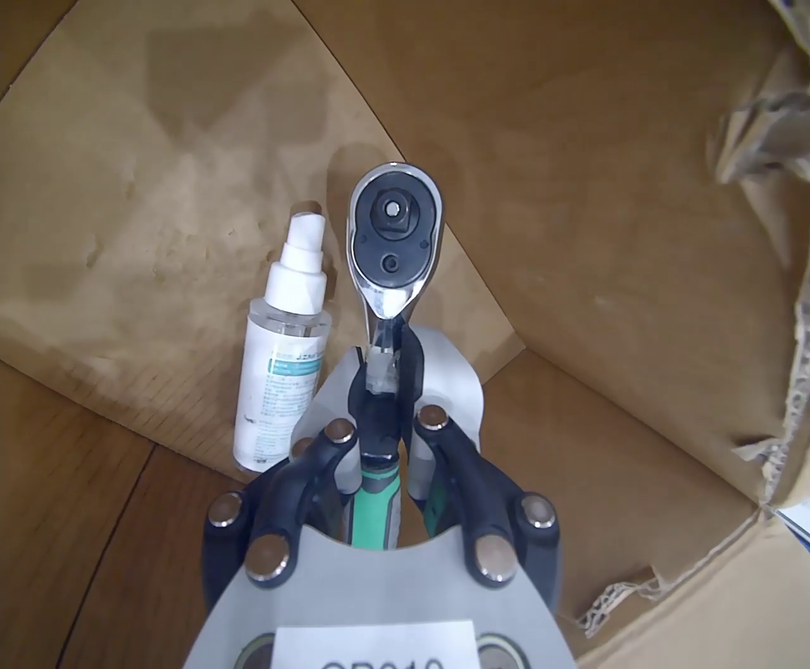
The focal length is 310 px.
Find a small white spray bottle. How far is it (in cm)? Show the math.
Position in the image: (285, 355)
Endpoints: (246, 337), (324, 347)
Span in the image = sqrt((324 - 246)**2 + (347 - 337)**2) = 79 px
Physical span ~ 3.7 cm
Distance from the camera = focal length * physical span / span in the image = 310 * 3.7 / 79 = 14.5 cm
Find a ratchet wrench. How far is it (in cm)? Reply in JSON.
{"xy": [392, 241], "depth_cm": 10.3}
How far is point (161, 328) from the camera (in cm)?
15.7
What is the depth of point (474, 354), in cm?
22.4
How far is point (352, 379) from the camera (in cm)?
10.6
